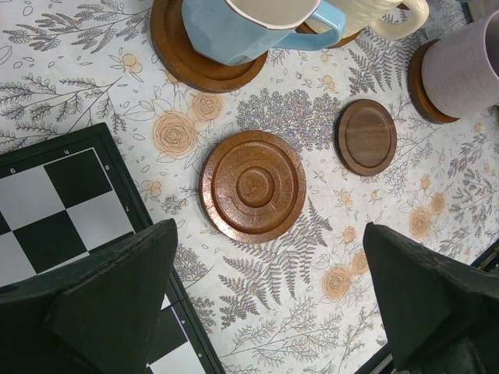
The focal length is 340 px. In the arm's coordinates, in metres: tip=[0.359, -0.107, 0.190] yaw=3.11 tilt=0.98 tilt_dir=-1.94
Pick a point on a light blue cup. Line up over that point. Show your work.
Light blue cup: pixel (236, 27)
Going straight down, the gripper lands at: (190, 215)
Gap right in the picture ~ 0.007 m
Gap up in the picture ~ 0.127 m
Picture right, in the arm's axes = (cos(yaw), sin(yaw)) = (cos(3.11), sin(3.11)) = (-1.000, 0.032)
Picture up, in the arm's axes = (-sin(yaw), cos(yaw)) = (-0.032, -1.000)
Move = gap right * picture right + gap up * picture up = 0.007 * (-1.000, 0.032) + 0.127 * (-0.032, -1.000) = (-0.011, -0.127) m
Goal = tip + move = (0.359, -0.107) + (-0.011, -0.127) = (0.348, -0.234) m
Distance to move = sqrt((-0.011)**2 + (-0.127)**2) = 0.127 m
Lined up before the move (within 0.02 m)? 0.127 >= 0.02, so no
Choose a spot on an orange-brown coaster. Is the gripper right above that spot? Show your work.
Orange-brown coaster: pixel (253, 183)
Going straight down, the gripper lands at: (190, 215)
Gap right in the picture ~ 0.059 m
Gap up in the picture ~ 0.031 m
Picture right, in the arm's axes = (cos(yaw), sin(yaw)) = (cos(3.11), sin(3.11)) = (-1.000, 0.032)
Picture up, in the arm's axes = (-sin(yaw), cos(yaw)) = (-0.032, -1.000)
Move = gap right * picture right + gap up * picture up = 0.059 * (-1.000, 0.032) + 0.031 * (-0.032, -1.000) = (-0.060, -0.029) m
Goal = tip + move = (0.359, -0.107) + (-0.060, -0.029) = (0.299, -0.136) m
Distance to move = sqrt((-0.060)**2 + (-0.029)**2) = 0.067 m
Lined up (within 0.02 m)? 0.067 >= 0.02, so no
